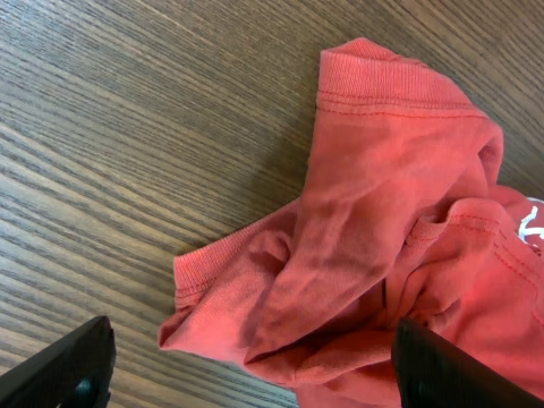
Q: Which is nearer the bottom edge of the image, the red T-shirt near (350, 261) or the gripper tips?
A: The gripper tips
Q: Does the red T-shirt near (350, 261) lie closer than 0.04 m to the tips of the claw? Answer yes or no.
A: No
